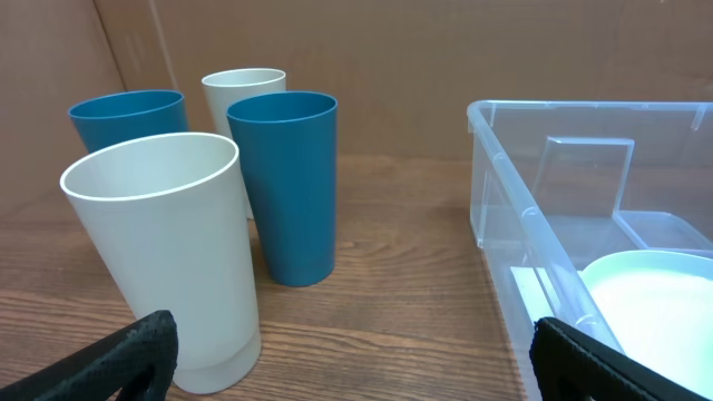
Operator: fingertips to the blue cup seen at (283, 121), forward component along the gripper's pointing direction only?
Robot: 183 mm
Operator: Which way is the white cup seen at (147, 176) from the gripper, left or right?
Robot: left
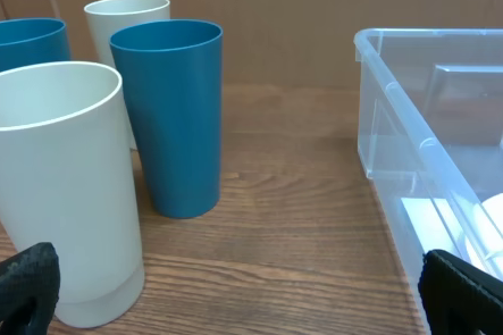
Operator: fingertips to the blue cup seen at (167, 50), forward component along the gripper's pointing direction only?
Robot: 183 mm
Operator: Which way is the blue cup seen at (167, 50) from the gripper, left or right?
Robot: left
